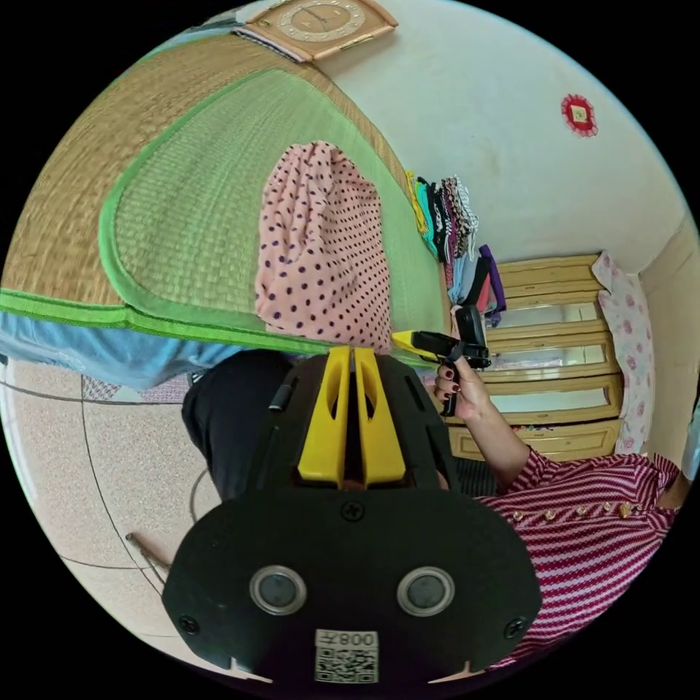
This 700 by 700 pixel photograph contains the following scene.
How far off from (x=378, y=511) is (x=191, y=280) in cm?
20.6

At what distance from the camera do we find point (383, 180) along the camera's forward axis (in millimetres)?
578

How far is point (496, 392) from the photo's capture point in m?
1.553

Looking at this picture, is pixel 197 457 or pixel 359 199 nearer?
pixel 359 199

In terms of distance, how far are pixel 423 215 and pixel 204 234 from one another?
100.8 cm

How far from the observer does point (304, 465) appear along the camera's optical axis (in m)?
0.062

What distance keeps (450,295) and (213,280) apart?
1.512m

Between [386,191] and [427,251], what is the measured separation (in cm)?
46.1

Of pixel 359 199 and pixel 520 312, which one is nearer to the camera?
pixel 359 199

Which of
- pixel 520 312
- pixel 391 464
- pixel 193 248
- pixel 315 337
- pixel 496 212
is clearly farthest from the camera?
pixel 520 312

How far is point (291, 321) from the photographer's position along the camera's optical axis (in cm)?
20.6

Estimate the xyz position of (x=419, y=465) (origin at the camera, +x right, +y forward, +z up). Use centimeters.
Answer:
(2.4, 6.1, -3.9)

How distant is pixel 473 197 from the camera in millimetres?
956

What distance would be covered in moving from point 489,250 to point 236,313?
182.9 cm

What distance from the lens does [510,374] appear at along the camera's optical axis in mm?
1499

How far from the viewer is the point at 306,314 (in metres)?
0.216

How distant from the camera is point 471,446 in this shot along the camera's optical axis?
1.519 m

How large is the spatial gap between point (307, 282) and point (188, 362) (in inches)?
6.46

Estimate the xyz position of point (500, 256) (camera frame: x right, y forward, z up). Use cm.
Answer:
(142.6, 152.0, 90.7)

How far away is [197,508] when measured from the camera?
490 millimetres

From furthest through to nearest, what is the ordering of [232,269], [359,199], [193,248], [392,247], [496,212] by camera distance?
1. [496,212]
2. [392,247]
3. [359,199]
4. [232,269]
5. [193,248]

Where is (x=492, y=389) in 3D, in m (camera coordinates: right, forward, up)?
(1.312, 1.583, -0.357)
